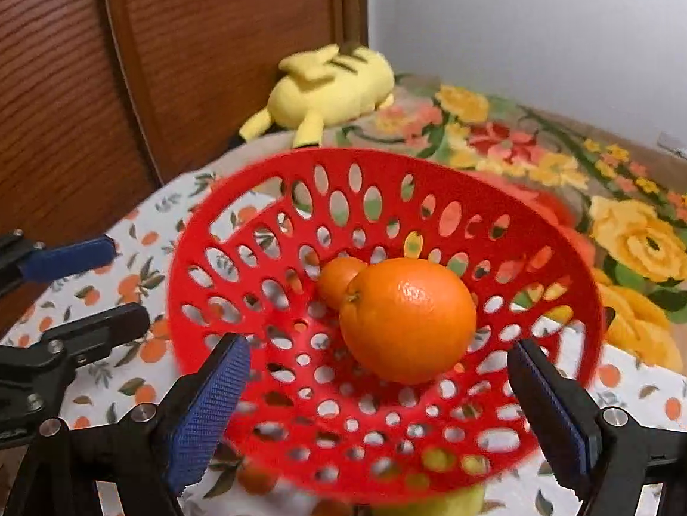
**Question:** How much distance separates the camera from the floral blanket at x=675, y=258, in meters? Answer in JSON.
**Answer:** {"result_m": 0.679}

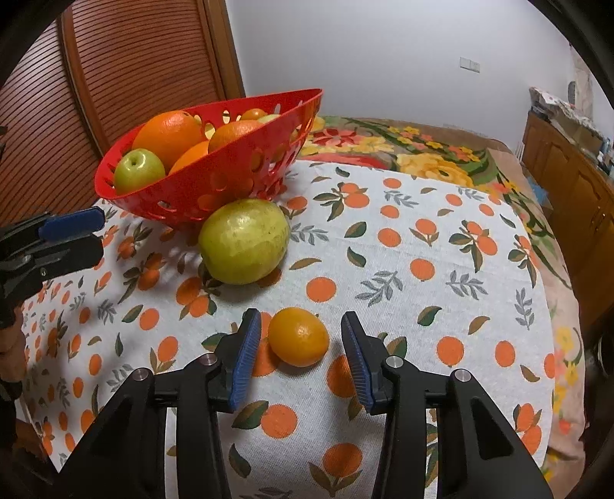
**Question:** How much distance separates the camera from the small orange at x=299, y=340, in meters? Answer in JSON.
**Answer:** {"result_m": 0.118}

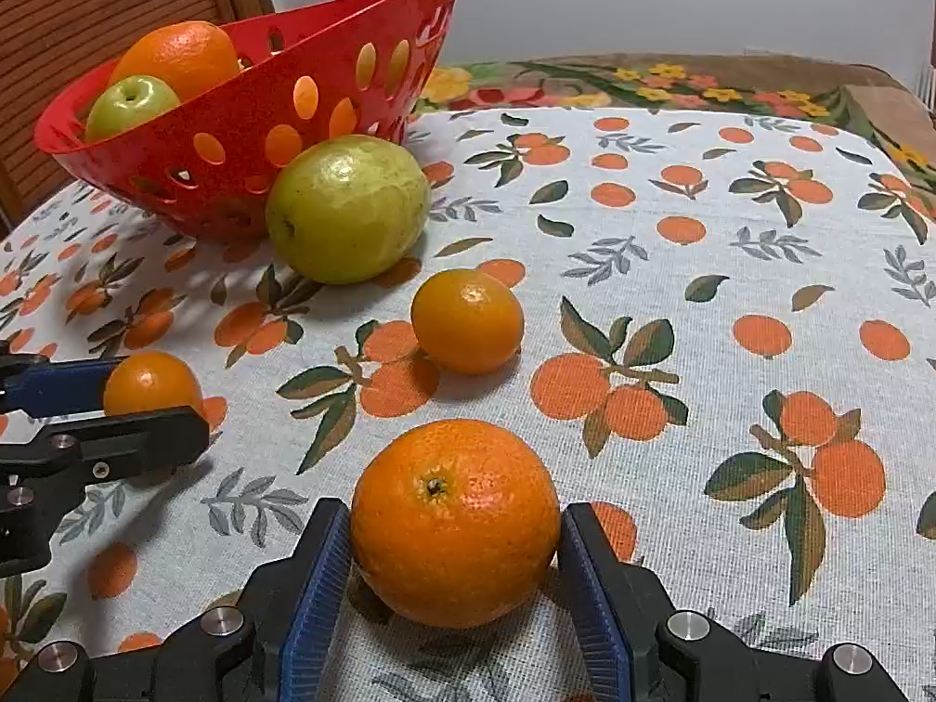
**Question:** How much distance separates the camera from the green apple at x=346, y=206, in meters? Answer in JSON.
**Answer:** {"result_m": 0.194}

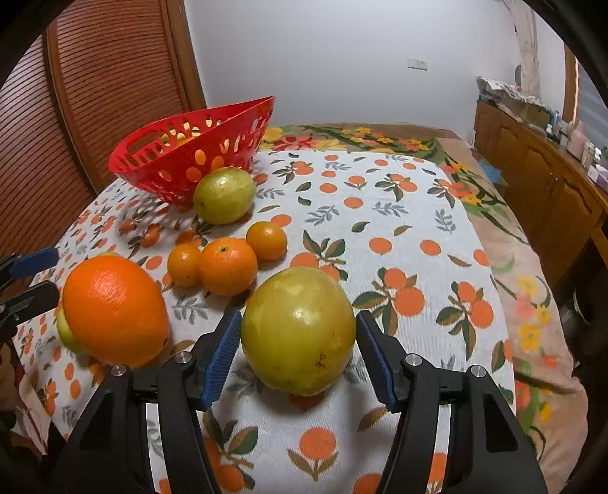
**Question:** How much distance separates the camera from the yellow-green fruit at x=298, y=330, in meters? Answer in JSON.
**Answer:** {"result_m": 0.095}

